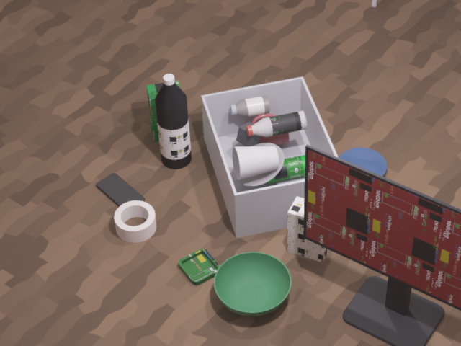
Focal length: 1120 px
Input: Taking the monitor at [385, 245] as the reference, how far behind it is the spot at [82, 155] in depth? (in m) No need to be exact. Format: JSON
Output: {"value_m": 0.6}
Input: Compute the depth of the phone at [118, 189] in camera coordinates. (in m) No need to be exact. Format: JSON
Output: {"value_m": 3.1}
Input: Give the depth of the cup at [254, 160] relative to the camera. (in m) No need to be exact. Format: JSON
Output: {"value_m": 3.0}
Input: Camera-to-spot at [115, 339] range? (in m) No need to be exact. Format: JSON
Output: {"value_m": 2.8}
